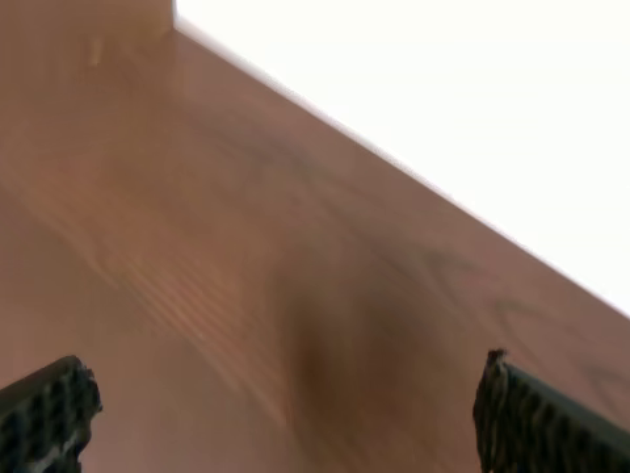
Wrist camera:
which farther the point at (x=411, y=352) or the point at (x=169, y=402): point at (x=411, y=352)
range to the point at (x=59, y=22) (mm): 507
the point at (x=120, y=389) camera range (mm): 347
est. distance the point at (x=482, y=285) to the point at (x=169, y=402) (mm): 347
distance between the point at (x=120, y=389) and the point at (x=411, y=352) (mm): 269
the point at (x=175, y=188) depth (mm): 476
depth reading for the point at (x=596, y=238) (mm): 470
